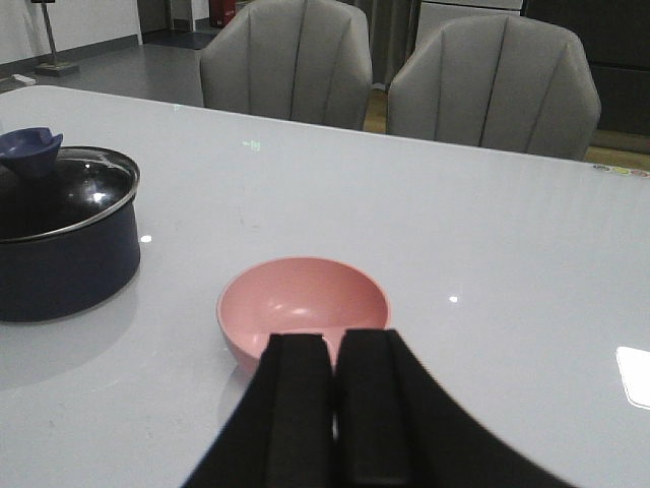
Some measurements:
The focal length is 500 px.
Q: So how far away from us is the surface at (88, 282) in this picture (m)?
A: 0.441 m or so.
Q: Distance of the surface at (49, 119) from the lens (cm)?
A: The surface at (49, 119) sits about 89.2 cm away.
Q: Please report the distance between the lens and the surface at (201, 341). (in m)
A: About 0.433 m from the camera.
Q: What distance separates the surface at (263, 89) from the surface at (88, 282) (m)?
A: It comes to 1.073 m.
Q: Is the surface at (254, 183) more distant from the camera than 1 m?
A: No.
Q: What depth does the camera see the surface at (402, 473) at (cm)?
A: 7.1 cm or so.
